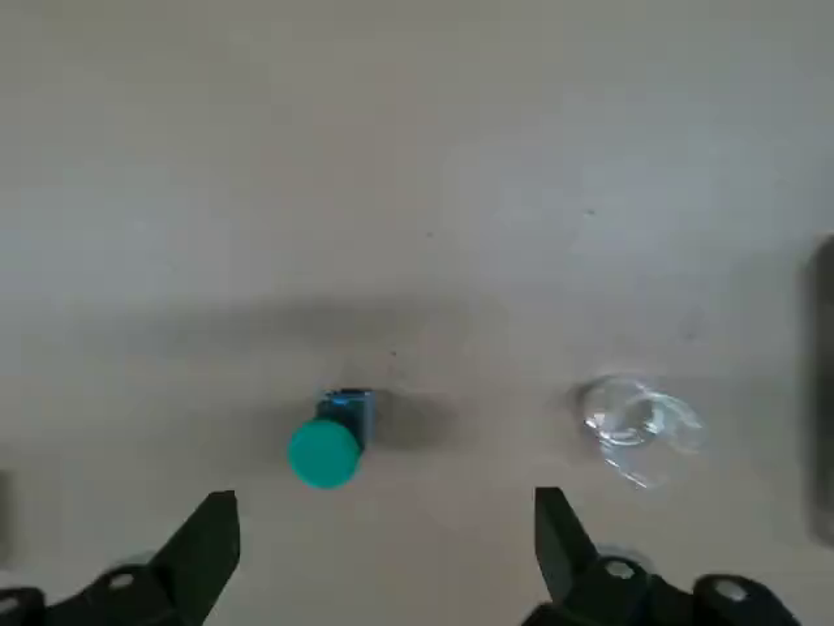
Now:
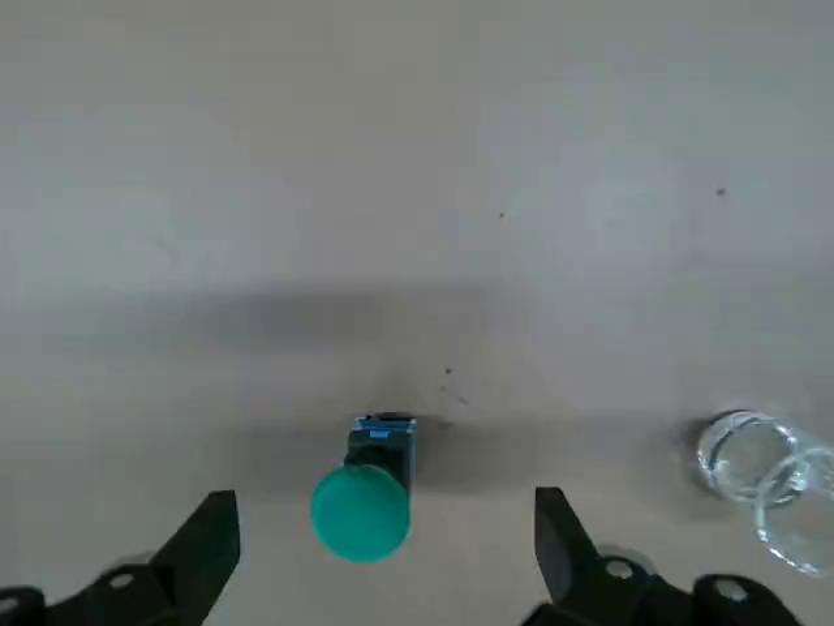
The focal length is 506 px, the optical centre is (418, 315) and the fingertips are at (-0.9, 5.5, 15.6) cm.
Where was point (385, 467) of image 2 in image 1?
[343, 424]
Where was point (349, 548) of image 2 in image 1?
[316, 476]
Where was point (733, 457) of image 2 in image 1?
[605, 411]
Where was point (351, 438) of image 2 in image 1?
[319, 405]
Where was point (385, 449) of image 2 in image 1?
[344, 412]
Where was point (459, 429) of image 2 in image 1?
[404, 399]
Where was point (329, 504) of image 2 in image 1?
[301, 446]
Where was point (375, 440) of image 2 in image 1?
[337, 405]
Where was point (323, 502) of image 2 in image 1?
[297, 445]
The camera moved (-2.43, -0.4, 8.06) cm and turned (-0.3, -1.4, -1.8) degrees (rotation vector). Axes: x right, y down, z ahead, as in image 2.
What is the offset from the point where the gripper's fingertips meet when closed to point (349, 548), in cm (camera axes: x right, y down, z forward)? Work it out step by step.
Match in image 1: (316, 476)
Lens distortion: small
Corrected for the turn = (316, 476) rotated by (0.3, 1.4, 1.8) degrees = (324, 469)
Disparity in y = 469 - 548 = -79 px
Pixels from centre = 469 - 315 = 154 px
Depth = (focal length · move down - pixels from centre · move ahead) / disparity = (506 · (-0.4) - 154 · 8.06) / (-79) = (-202.4 - 1241.24) / (-79) = -1443.64 / (-79) = 18.3 cm
Right of the camera = (x - centre x) · depth / focal length = (349 - 418) · 18.3 / 506 = -2.5 cm
Down from the camera = (y - centre y) · depth / focal length = (548 - 315) · 18.3 / 506 = 8.4 cm
Offset = (right, down, depth) - fingertips = (-2.5, 8.4, 18.3) - (-0.9, 5.5, 15.6) = (-1.6, 2.9, 2.7) cm
If I closed now, would that point be between the fingertips? no
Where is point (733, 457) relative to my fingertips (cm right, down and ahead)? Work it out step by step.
Match in image 1: (605, 411)
Lens distortion: small
Corrected for the turn = (605, 411) rotated by (0.3, 1.4, 1.8) degrees = (616, 415)
Disparity in x = 616 - 733 = -117 px
Pixels from centre = 616 - 418 = 198 px
Depth = (focal length · move right - pixels from centre · move ahead) / disparity = (506 · (-2.43) - 198 · 8.06) / (-117) = (-1229.58 - 1595.88) / (-117) = -2825.46 / (-117) = 24.1 cm
Right of the camera ≈ 15.1 cm
Down from the camera ≈ 6.9 cm
Offset = (right, down, depth) - fingertips = (15.1, 6.9, 24.1) - (-0.9, 5.5, 15.6) = (16.0, 1.4, 8.5) cm
If I closed now, would that point be between the fingertips? no
